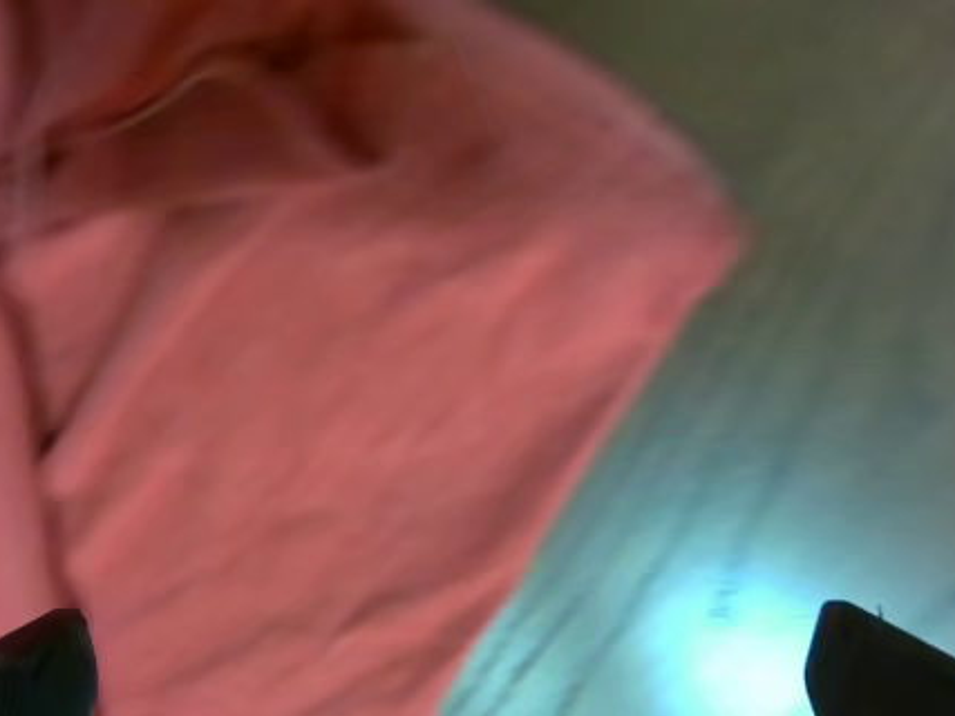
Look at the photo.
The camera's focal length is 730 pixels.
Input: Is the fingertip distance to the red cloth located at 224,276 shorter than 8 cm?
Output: no
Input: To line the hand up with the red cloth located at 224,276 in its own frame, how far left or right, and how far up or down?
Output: left 6.0 cm / up 2.0 cm
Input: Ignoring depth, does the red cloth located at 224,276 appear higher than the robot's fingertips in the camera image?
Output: yes
